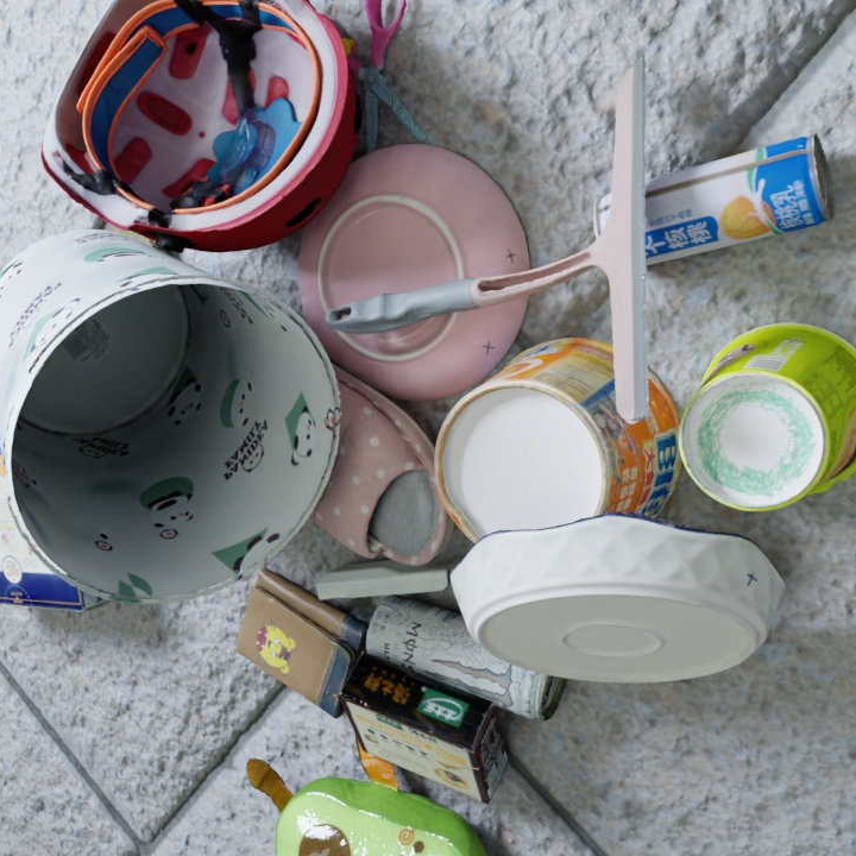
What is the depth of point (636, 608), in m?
0.670
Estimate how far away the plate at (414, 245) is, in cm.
81.1
